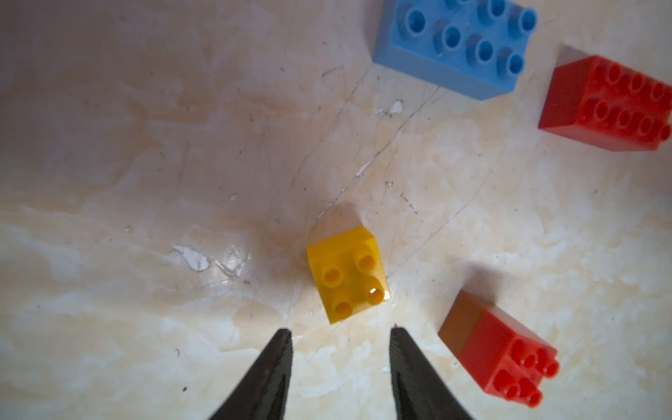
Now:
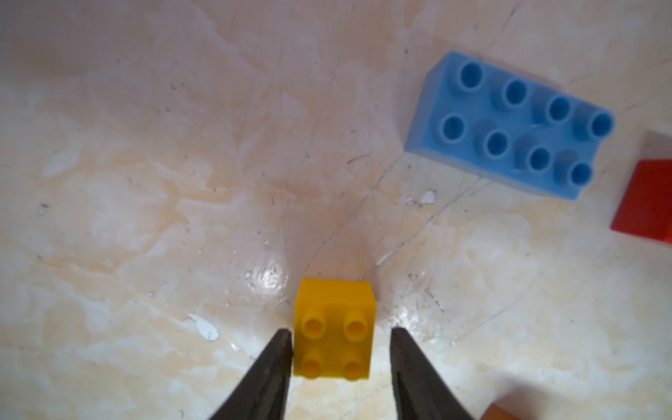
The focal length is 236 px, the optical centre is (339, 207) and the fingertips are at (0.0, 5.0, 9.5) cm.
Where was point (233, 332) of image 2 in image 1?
[224, 258]
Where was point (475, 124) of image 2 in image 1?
[434, 23]
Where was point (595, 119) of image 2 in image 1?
[524, 15]
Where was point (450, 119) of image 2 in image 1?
[413, 12]
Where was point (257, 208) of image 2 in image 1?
[236, 126]
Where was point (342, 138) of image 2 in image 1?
[315, 50]
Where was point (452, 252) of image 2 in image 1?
[420, 158]
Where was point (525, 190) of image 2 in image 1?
[475, 92]
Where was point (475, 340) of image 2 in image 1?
[444, 236]
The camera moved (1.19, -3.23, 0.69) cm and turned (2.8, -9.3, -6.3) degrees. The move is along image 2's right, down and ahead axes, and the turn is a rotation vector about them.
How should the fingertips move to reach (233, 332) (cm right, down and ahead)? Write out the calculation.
In image 1: (224, 258)
Lens distortion: small
Without the rotation = (224, 258) rotated by (-2.8, 9.3, 6.3) degrees = (262, 256)
Parallax in y = 256 − 332 = -76 px
Pixels from centre = 256 − 207 = 49 px
Depth = (focal length × move down − pixels from centre × move ahead) ÷ parallax = (236 × (-3.23) − 49 × 0.69) ÷ (-76) = (-762.28 − 33.81) ÷ (-76) = -796.09 ÷ (-76) = 10.5 cm
Right of the camera ≈ -4.7 cm
Down from the camera ≈ 5.2 cm
From the fingertips = (right, down, depth) − fingertips = (-4.7, 5.2, 10.5) − (0.0, 5.0, 9.5) = (-4.7, 0.2, 1.0) cm
Between the fingers? maybe
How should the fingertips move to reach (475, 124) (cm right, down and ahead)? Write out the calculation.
In image 1: (434, 23)
Lens distortion: small, but non-square pixels can throw off triangulation
Depth ≈ 8.4 cm
Right of the camera = (x − centre x) × depth ÷ focal length = (475 − 339) × 8.4 ÷ 236 = 4.8 cm
Down from the camera = (y − centre y) × depth ÷ focal length = (124 − 207) × 8.4 ÷ 236 = -3.0 cm
From the fingertips = (right, down, depth) − fingertips = (4.8, -3.0, 8.4) − (0.0, 5.0, 9.5) = (4.8, -8.0, -1.1) cm
Between the fingers? no
